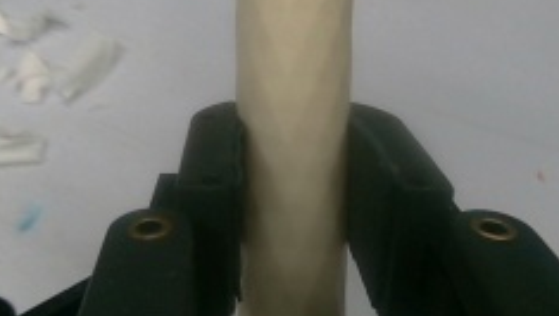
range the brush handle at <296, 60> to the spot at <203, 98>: 0.15 meters.
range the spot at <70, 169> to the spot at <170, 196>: 0.15 meters.
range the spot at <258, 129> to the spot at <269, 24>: 0.02 meters.
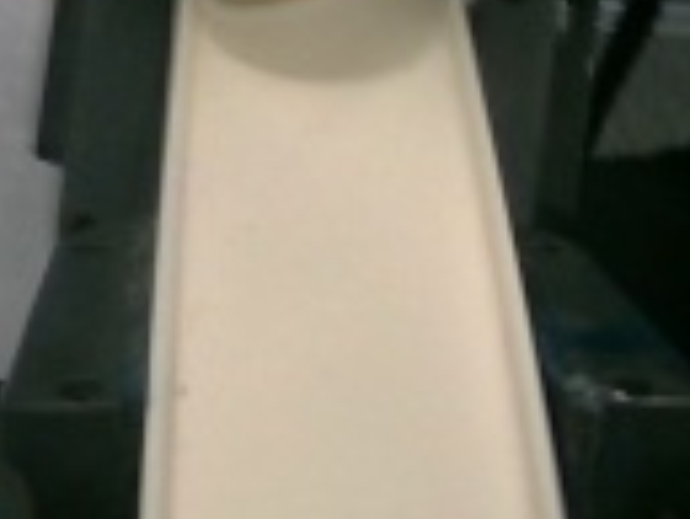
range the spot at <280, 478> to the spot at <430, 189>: 0.03 meters.
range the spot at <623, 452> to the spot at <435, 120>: 0.03 meters.
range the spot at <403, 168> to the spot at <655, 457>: 0.03 meters.
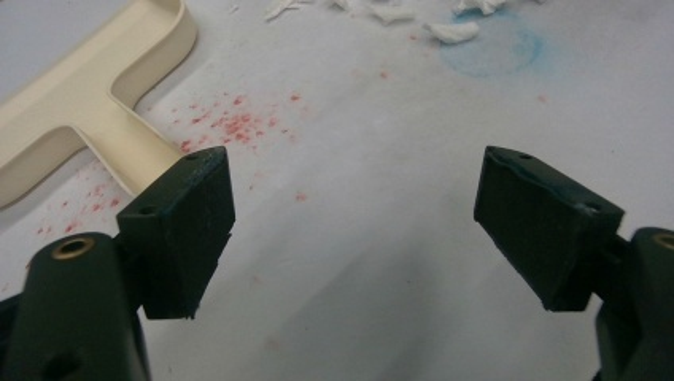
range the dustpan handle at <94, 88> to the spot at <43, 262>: 0.20 meters.
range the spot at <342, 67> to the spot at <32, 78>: 0.22 meters.
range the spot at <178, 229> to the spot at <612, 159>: 0.15 meters.
